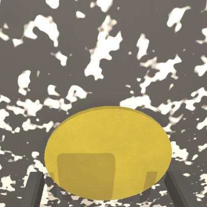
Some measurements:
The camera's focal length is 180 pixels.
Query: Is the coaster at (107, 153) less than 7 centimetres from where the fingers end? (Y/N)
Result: Y
